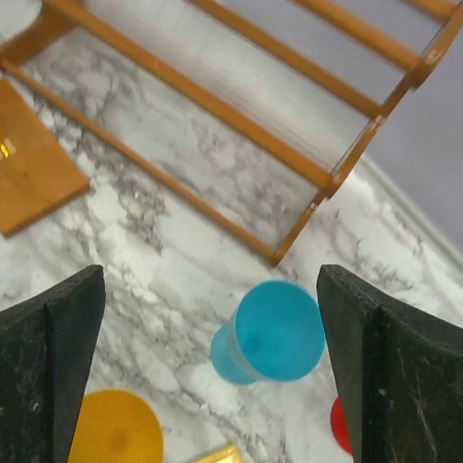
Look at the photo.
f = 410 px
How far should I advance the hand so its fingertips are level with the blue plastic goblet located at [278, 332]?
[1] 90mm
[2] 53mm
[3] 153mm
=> [1] 90mm
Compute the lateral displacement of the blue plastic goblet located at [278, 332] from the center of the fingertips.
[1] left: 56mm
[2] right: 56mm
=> [2] right: 56mm
